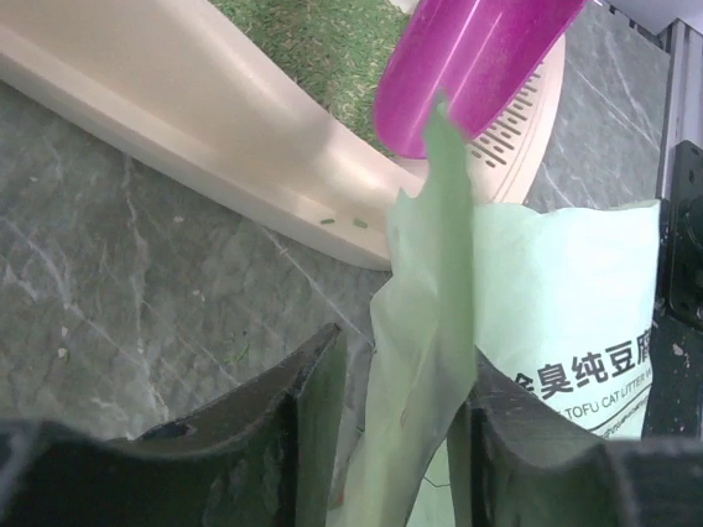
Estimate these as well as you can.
### What's the depth to the spot at pixel <228, 355>, in millimeters?
Approx. 310 mm.

### What's the depth to the spot at pixel <152, 323>, in millimeters?
Approx. 304 mm.

### What's the depth to the spot at pixel <17, 415>, in millimeters?
Approx. 271 mm.

### What's the depth to the spot at pixel <323, 251>, in millimeters?
Approx. 326 mm.

### What's the depth to the spot at pixel <590, 344>, in millimeters?
Approx. 184 mm.

